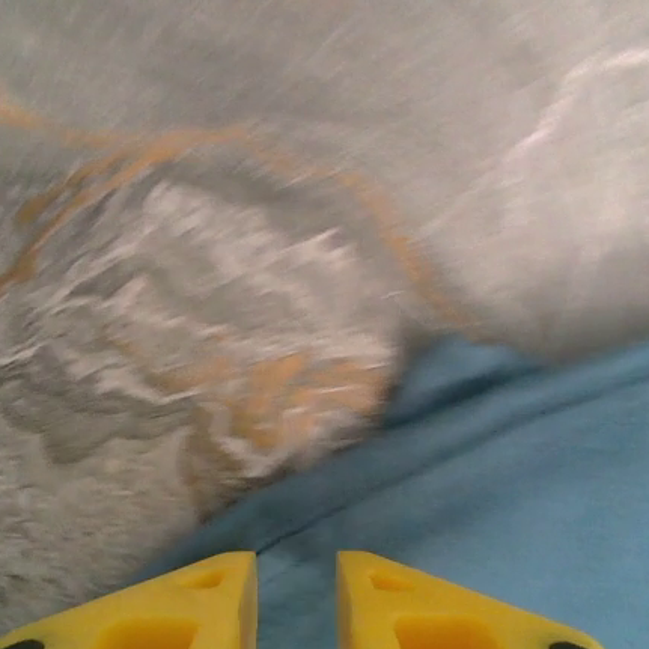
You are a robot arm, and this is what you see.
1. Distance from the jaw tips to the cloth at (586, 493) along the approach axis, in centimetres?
2.5 cm.
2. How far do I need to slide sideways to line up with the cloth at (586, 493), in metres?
0.057 m right.
